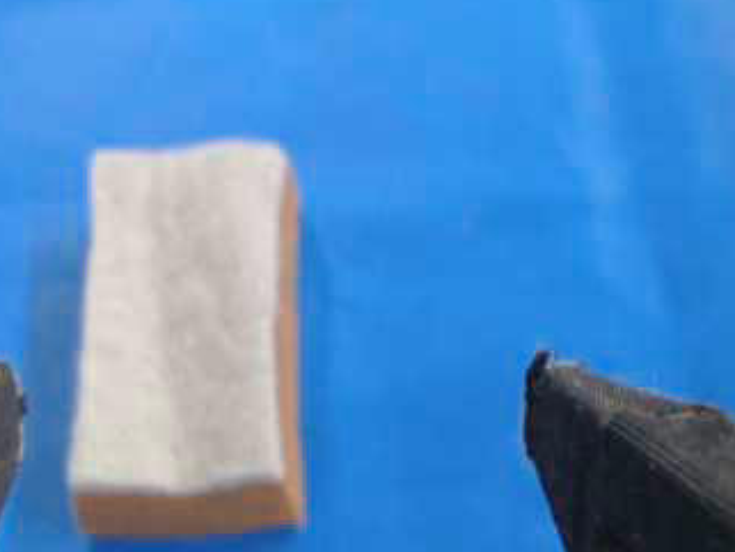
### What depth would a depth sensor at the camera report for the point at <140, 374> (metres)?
It's 0.368 m away.

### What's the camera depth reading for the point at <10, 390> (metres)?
Somewhere near 0.155 m.

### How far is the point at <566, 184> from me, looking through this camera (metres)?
About 0.435 m from the camera.

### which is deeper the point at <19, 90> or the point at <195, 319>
The point at <19, 90> lies farther out.

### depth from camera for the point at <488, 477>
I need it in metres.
It's about 0.380 m away.

